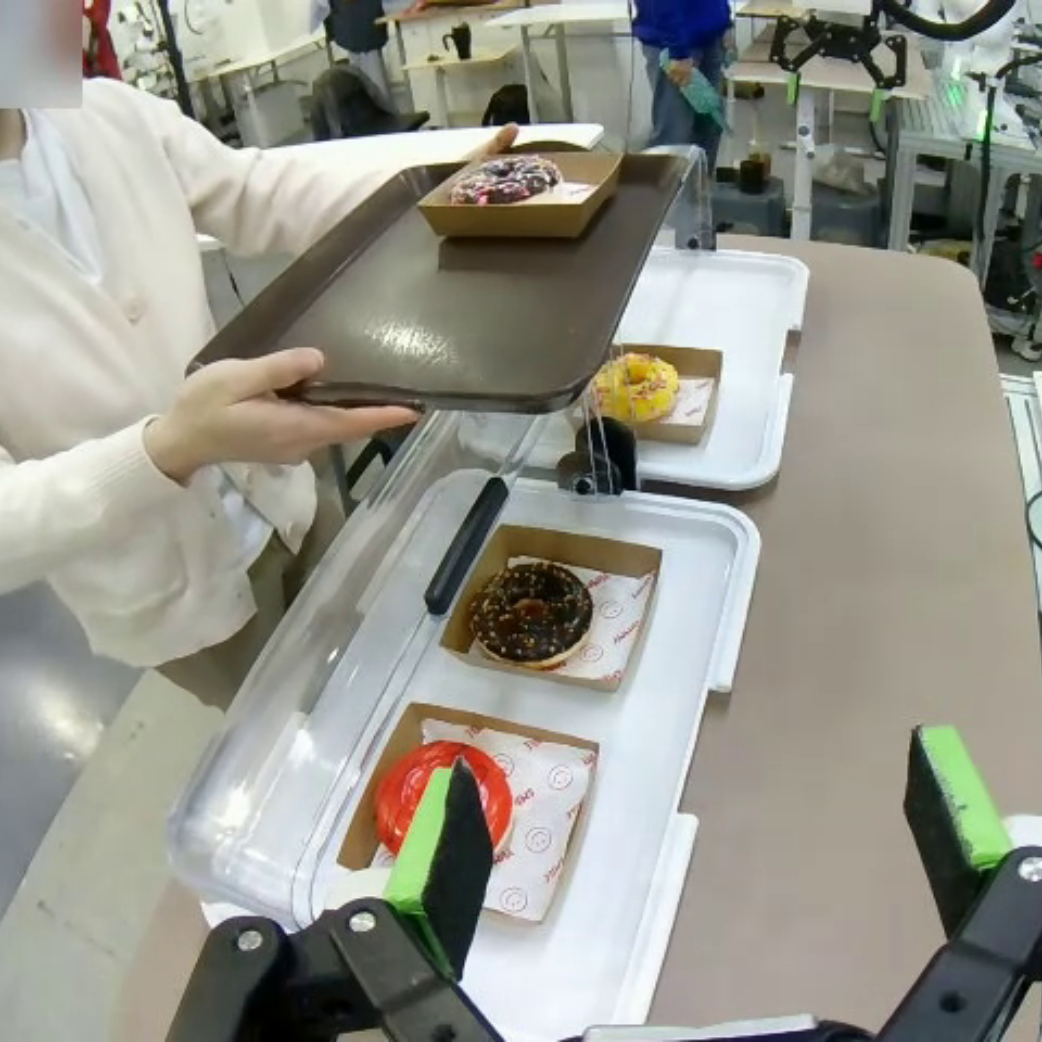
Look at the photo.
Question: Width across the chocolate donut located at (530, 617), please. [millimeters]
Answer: About 91 mm

